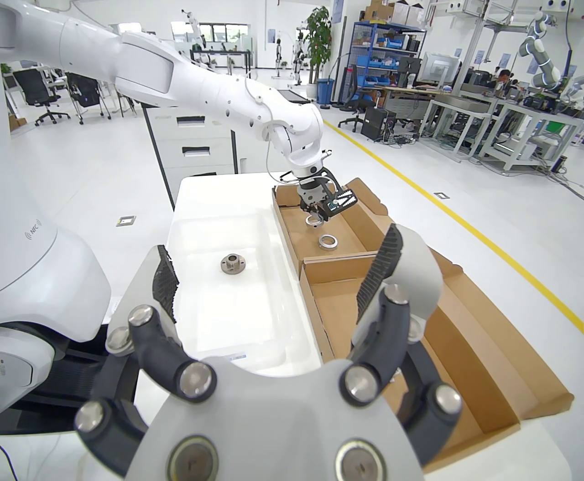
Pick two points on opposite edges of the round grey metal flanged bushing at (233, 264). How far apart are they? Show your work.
Physical size ≈ 5.4 cm
Edges: (221, 264), (245, 264)
Apparent size = 245 - 221 = 24 px
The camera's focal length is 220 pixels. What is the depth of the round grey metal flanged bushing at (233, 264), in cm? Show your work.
Distance = focal length * physical size / apparent size = 220 * 5.4 / 24 = 49.5 cm
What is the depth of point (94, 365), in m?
0.409
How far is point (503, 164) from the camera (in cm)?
301.4
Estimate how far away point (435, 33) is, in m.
4.153
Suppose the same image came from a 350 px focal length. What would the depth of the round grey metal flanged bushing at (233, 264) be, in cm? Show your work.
Distance = focal length * physical size / apparent size = 350 * 5.4 / 24 = 78.8 cm
